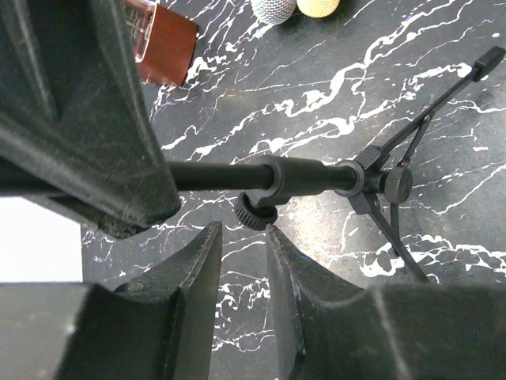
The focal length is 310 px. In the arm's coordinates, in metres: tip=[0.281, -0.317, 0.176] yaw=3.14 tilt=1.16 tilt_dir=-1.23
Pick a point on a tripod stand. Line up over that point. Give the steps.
Tripod stand: at (274, 180)
Going straight down, the gripper lands at: (356, 238)
Error right in the picture ~ 0.025 m, after correcting for the viewing angle (in raw pixels, the point is left of the landing spot)
Error up in the picture ~ 0.020 m
Picture right, in the arm's axes = (cos(yaw), sin(yaw)) = (cos(3.14), sin(3.14)) = (-1.000, 0.002)
Picture up, in the arm's axes = (-sin(yaw), cos(yaw)) = (-0.002, -1.000)
Move = error right * picture right + error up * picture up = 0.025 * (-1.000, 0.002) + 0.020 * (-0.002, -1.000) = (-0.025, -0.020) m
Target = tip + move = (0.281, -0.317) + (-0.025, -0.020) = (0.256, -0.337) m
Length of the move = sqrt((-0.025)**2 + (-0.020)**2) = 0.032 m
Already lined up (within 0.02 m)? 0.032 >= 0.02, so no
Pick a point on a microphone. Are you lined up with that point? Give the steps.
Microphone: at (273, 12)
Going straight down, the gripper lands at: (356, 238)
Error right in the picture ~ -0.060 m
Error up in the picture ~ 0.234 m
Picture right, in the arm's axes = (cos(yaw), sin(yaw)) = (cos(3.14), sin(3.14)) = (-1.000, 0.002)
Picture up, in the arm's axes = (-sin(yaw), cos(yaw)) = (-0.002, -1.000)
Move = error right * picture right + error up * picture up = -0.060 * (-1.000, 0.002) + 0.234 * (-0.002, -1.000) = (0.060, -0.234) m
Target = tip + move = (0.281, -0.317) + (0.060, -0.234) = (0.341, -0.551) m
Length of the move = sqrt(0.060**2 + (-0.234)**2) = 0.242 m
Lined up (within 0.02 m)? 0.242 >= 0.02, so no
